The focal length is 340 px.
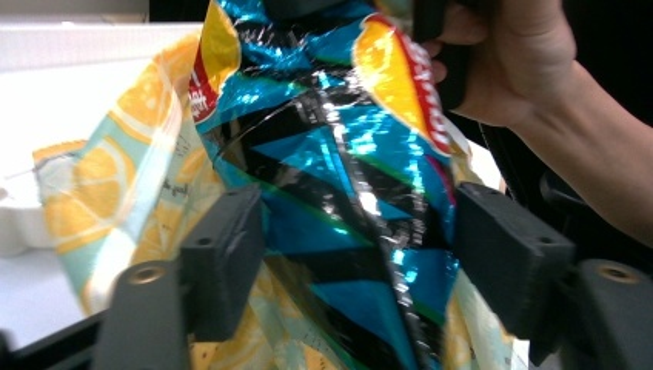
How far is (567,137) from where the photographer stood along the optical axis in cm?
21.9

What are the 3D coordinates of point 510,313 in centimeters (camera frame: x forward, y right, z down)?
(7.2, 4.0, 2.8)

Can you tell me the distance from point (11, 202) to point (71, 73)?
8.39 inches

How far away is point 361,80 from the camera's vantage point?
104mm

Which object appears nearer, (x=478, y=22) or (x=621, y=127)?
(x=478, y=22)

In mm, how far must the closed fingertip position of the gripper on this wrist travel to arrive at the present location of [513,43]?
120

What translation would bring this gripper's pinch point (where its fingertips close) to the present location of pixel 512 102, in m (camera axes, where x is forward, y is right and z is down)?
(0.080, 0.098, -0.056)

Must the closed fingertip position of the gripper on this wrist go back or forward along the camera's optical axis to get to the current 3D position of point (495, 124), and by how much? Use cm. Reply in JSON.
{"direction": "forward", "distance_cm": 9.9}

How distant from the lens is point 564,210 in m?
0.389

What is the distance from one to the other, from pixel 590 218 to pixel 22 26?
598mm

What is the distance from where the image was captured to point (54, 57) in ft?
1.014

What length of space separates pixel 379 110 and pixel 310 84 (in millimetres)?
31

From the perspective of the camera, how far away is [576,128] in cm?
21.4

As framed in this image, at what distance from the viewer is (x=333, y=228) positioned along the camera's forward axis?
0.102 m

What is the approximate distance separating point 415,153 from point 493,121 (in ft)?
0.480

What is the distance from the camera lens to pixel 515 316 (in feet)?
0.232

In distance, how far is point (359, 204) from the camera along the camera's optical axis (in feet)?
0.330

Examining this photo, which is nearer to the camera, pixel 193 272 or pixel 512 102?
pixel 193 272

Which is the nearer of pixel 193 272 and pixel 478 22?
pixel 193 272

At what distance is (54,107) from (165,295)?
0.297m

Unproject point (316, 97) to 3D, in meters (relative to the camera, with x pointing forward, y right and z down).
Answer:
(0.108, -0.003, -0.028)

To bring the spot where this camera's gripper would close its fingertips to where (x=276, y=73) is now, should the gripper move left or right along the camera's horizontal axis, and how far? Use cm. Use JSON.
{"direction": "left", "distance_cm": 2.6}

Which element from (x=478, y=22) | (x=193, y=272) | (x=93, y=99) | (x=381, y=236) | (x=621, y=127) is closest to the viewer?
(x=193, y=272)

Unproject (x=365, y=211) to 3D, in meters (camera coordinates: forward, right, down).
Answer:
(0.100, 0.012, 0.008)

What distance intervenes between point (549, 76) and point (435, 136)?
12.3 centimetres

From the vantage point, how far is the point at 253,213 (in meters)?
0.086

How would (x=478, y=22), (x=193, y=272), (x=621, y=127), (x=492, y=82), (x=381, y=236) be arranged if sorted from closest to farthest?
(x=193, y=272)
(x=381, y=236)
(x=478, y=22)
(x=492, y=82)
(x=621, y=127)
